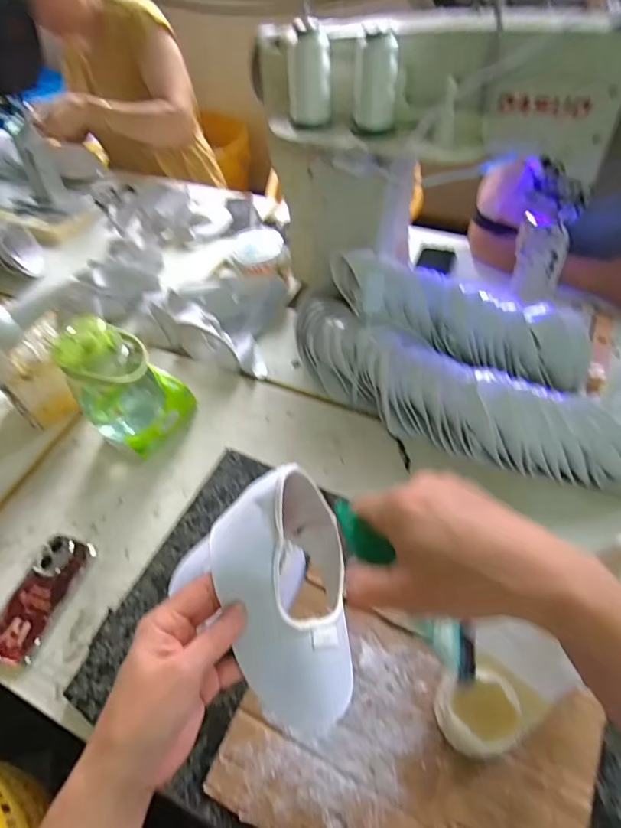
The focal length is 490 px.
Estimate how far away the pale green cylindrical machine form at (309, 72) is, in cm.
68.9
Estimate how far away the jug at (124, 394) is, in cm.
75.0
